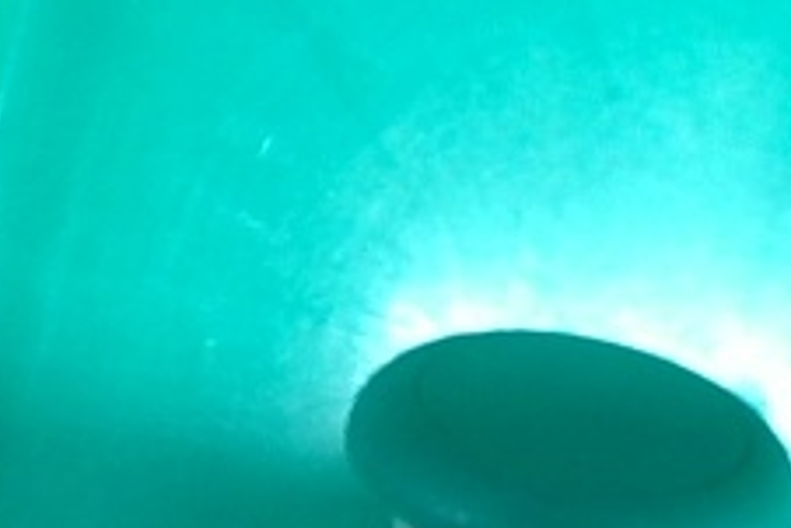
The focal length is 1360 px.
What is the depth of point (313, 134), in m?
0.182
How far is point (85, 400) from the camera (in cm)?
18.1
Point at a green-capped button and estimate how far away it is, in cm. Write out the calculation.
Position in the image: (582, 466)
Opposite edges: (355, 465), (789, 465)
Size in the image = 789 - 355 = 434 px
True size ≈ 4.0 cm
Distance from the camera = focal length × true size / size in the image = 1360 × 4.0 / 434 = 12.5 cm
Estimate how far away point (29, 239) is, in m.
0.182
